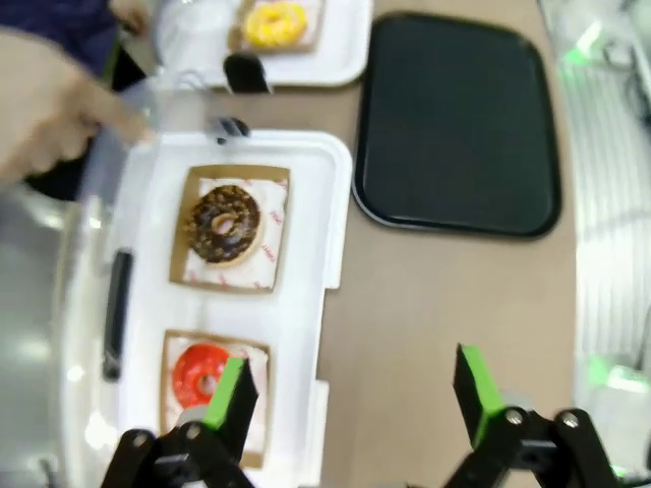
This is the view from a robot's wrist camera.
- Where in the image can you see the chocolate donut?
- column 225, row 225
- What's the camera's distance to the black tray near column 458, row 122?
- 43.1 cm
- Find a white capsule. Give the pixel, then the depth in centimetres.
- No white capsule in this image
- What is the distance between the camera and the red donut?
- 37.6 cm
